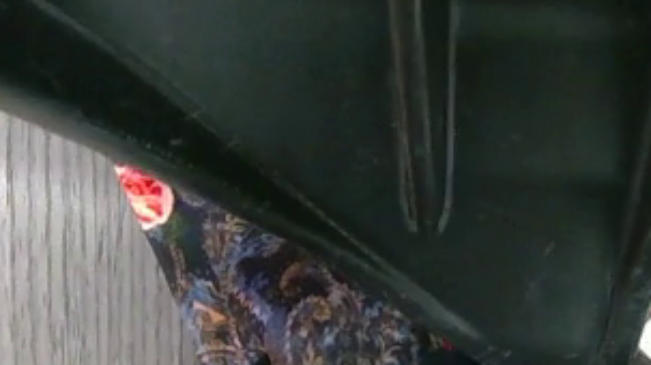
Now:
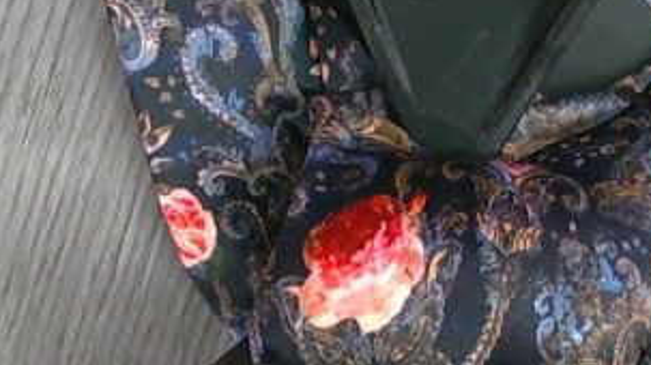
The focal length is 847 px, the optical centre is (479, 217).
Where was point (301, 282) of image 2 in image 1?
moved
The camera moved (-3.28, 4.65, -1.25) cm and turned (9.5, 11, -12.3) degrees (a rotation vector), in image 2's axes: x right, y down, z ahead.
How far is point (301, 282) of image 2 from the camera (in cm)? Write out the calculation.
Match in image 1: it moved, so can't triangulate
Depth ≈ 11.3 cm
